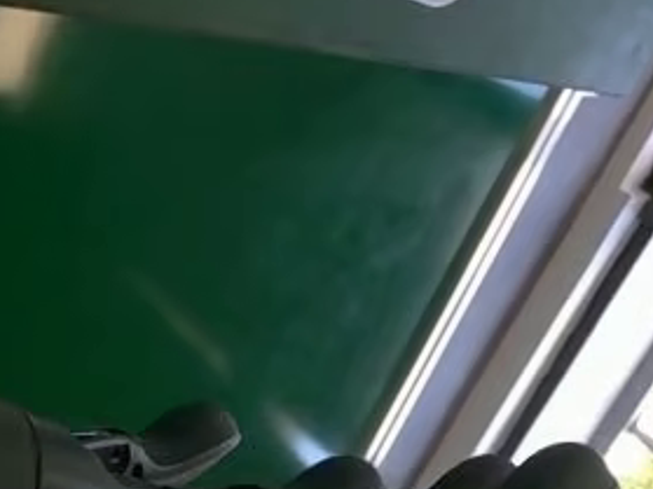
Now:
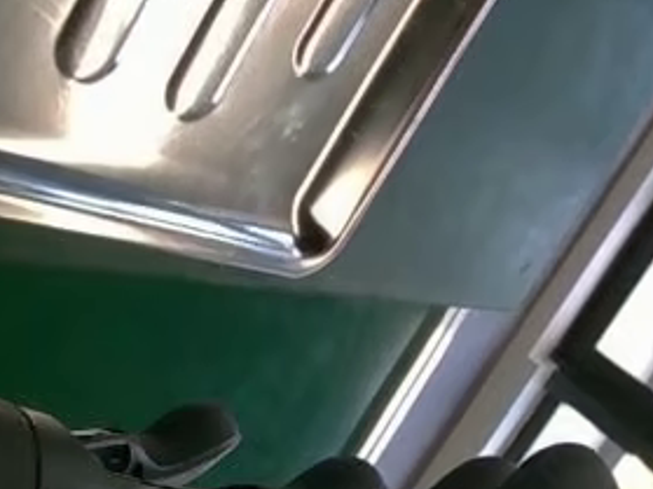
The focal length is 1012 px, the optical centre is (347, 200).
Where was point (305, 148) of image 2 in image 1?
out of view
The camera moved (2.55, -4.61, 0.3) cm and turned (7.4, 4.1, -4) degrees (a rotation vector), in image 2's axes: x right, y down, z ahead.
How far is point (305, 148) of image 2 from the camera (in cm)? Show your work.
Match in image 1: out of view, so can't triangulate
Depth by eye ≈ 33.2 cm
